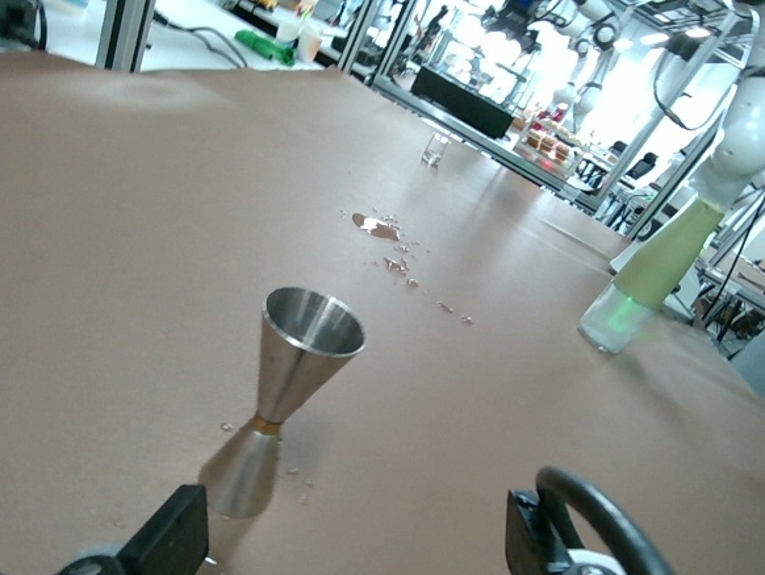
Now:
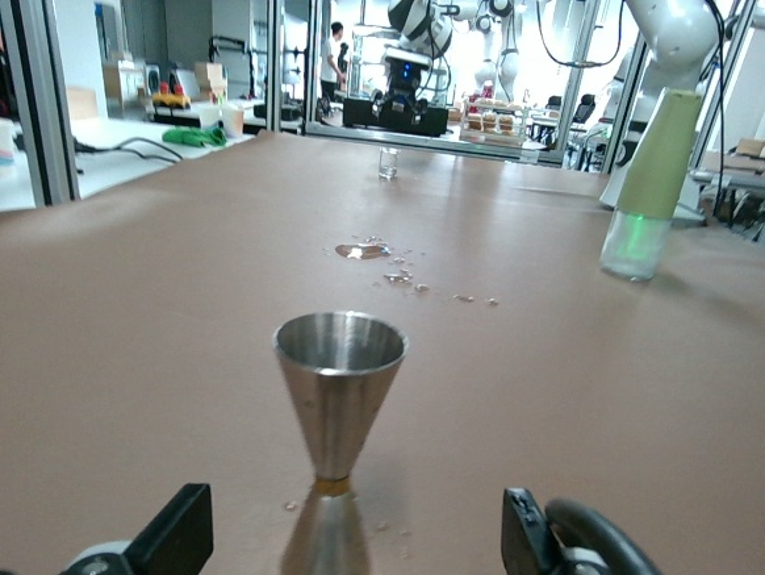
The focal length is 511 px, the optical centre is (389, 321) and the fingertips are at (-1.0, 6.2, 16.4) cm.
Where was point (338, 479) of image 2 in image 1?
[272, 422]
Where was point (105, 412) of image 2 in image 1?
[98, 288]
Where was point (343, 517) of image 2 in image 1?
[265, 453]
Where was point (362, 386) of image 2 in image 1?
[317, 362]
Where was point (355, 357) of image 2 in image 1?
[323, 334]
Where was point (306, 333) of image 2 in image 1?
[292, 301]
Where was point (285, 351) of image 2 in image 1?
[269, 311]
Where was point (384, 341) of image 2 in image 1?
[349, 332]
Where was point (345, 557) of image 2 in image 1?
[254, 483]
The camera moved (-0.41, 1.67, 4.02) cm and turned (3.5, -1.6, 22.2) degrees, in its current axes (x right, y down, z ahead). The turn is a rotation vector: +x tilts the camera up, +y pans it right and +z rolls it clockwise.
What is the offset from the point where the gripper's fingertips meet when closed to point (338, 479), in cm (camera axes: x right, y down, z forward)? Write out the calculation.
Same point in image 1: (272, 422)
Lens distortion: small
With the camera's turn undone = (272, 422) rotated by (-3.5, 1.6, -22.2) degrees = (338, 488)
Parallax in y = 488 - 479 = 9 px, too small to triangulate
Estimated depth: about 20.7 cm
Right of the camera = (x - centre x) * depth / focal length = (338 - 389) * 20.7 / 511 = -2.1 cm
Down from the camera = (y - centre y) * depth / focal length = (479 - 321) * 20.7 / 511 = 6.4 cm
From the fingertips = (right, down, depth) - fingertips = (-2.1, 6.4, 20.7) - (-1.0, 6.2, 16.4) = (-1.1, 0.2, 4.3) cm
Between the fingers? no
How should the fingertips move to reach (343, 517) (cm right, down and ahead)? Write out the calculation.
Same point in image 1: (265, 453)
Lens distortion: small
With the camera's turn undone = (265, 453) rotated by (-3.5, 1.6, -22.2) degrees = (343, 521)
Parallax in y = 521 - 517 = 4 px, too small to triangulate
Estimated depth: about 22.1 cm
Right of the camera = (x - centre x) * depth / focal length = (343 - 389) * 22.1 / 511 = -2.0 cm
Down from the camera = (y - centre y) * depth / focal length = (517 - 321) * 22.1 / 511 = 8.5 cm
From the fingertips = (right, down, depth) - fingertips = (-2.0, 8.5, 22.1) - (-1.0, 6.2, 16.4) = (-1.0, 2.3, 5.7) cm
Between the fingers? no
